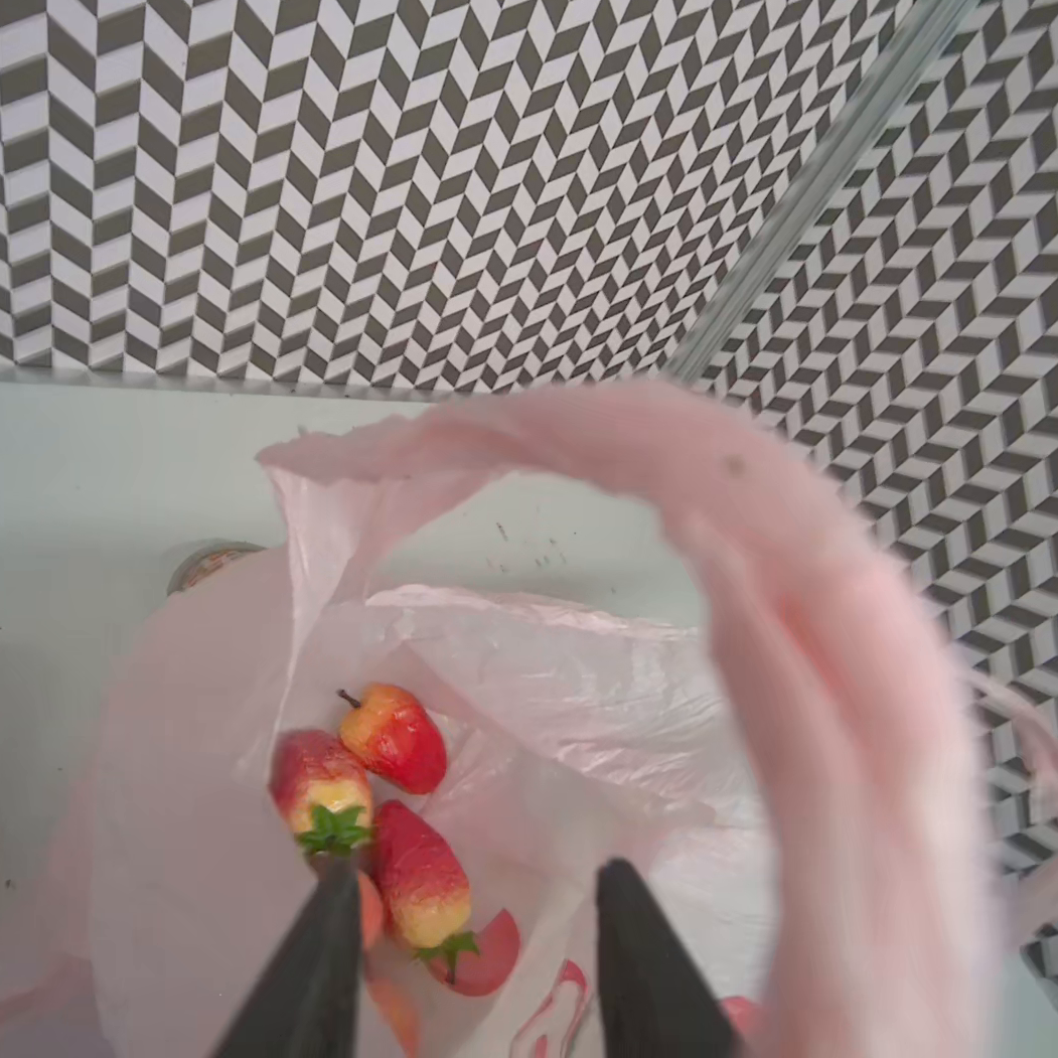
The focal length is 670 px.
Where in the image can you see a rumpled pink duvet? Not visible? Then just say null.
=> null
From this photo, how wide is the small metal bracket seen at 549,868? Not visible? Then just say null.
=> null
